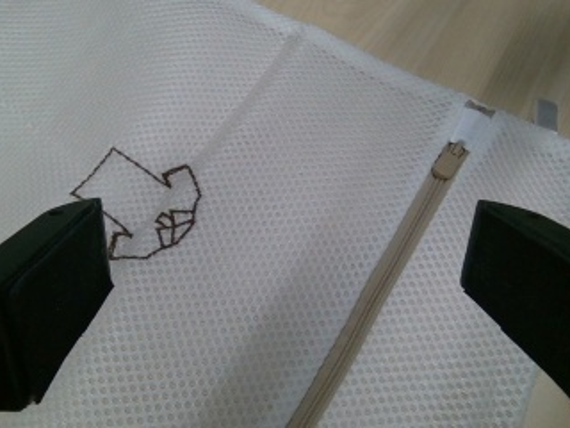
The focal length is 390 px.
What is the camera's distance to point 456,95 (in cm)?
23.8

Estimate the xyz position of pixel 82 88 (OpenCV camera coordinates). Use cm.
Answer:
(-12.1, -7.5, 22.3)

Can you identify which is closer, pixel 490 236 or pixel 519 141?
pixel 490 236

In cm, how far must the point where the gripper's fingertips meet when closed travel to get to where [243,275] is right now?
8.6

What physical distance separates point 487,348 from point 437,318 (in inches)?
1.01

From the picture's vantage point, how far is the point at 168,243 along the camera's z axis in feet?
0.634

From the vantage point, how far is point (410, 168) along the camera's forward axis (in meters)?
0.218

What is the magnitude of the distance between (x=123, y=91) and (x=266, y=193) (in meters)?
0.107

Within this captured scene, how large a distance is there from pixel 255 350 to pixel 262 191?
0.263ft

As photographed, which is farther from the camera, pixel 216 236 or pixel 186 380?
pixel 216 236

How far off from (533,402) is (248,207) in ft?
0.521

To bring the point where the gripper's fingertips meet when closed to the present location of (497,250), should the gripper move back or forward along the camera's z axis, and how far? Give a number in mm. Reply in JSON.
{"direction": "back", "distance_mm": 24}

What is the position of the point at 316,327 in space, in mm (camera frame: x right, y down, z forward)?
(14, 53, 184)

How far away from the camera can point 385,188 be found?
0.212 metres

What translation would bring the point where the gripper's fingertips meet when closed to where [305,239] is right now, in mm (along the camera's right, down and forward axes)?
(8, 11, 87)

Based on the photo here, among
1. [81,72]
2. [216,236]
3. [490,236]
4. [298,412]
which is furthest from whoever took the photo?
[81,72]

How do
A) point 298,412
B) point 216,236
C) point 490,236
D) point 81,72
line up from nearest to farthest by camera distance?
1. point 490,236
2. point 298,412
3. point 216,236
4. point 81,72

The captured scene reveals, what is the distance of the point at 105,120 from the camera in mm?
216

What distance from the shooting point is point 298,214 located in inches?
8.01

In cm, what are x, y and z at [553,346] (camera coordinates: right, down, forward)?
(5.0, 2.5, 7.5)

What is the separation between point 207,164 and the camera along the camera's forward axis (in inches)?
8.27

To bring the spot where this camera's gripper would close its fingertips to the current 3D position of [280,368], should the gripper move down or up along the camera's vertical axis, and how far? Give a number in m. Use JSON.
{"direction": "down", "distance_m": 0.068}

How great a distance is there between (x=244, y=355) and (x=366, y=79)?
17.3cm

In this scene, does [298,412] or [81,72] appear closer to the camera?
[298,412]

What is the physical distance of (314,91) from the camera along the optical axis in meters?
0.232

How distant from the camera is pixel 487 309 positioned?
9.1 cm
